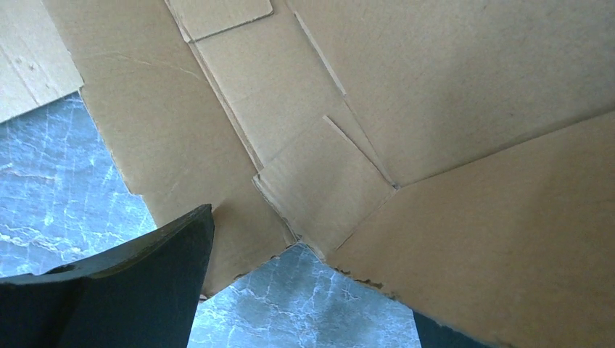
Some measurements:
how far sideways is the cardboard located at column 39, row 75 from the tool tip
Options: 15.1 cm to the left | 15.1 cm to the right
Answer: 15.1 cm to the left
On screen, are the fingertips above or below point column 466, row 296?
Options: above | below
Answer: above
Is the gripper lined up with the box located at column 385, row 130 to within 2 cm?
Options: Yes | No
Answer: No
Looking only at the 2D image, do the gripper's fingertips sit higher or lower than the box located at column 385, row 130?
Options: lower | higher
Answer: lower
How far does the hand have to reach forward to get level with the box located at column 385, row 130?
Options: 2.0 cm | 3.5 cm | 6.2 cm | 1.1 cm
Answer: 3.5 cm
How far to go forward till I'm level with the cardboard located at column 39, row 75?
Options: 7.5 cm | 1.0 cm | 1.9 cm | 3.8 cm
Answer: 7.5 cm
